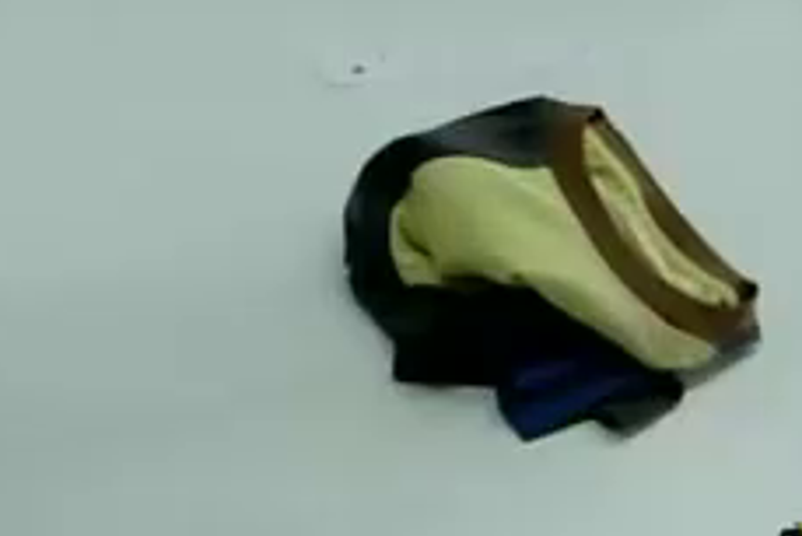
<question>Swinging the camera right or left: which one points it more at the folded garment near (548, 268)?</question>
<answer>right</answer>
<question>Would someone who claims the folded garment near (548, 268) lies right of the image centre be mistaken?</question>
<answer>no</answer>
